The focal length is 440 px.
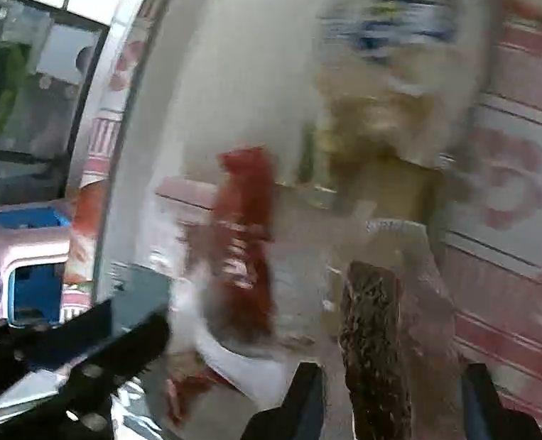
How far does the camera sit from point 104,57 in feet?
4.401

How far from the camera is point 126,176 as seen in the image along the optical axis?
29.0 cm

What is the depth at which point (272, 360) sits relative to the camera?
0.719 feet

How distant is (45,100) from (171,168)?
1.248 meters

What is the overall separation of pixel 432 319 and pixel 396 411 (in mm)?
30

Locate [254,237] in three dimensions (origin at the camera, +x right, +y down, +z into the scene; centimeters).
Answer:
(-0.9, 0.9, 22.7)

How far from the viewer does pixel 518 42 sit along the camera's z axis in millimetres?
165

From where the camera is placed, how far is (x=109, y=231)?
0.291m

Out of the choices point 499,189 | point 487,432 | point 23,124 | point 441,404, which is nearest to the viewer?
point 487,432

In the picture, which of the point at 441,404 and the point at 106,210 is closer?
the point at 441,404

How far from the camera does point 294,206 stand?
22.3cm

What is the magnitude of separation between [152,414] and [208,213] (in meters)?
0.143

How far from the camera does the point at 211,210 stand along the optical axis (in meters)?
0.241

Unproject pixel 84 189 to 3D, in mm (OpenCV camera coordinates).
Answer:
(-135, -23, 293)

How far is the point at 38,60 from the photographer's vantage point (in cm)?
117.7

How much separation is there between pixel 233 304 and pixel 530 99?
17.8cm

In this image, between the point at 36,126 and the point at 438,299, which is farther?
the point at 36,126

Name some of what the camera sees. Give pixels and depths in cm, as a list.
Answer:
- dark brown stick (378, 374): 11.5 cm
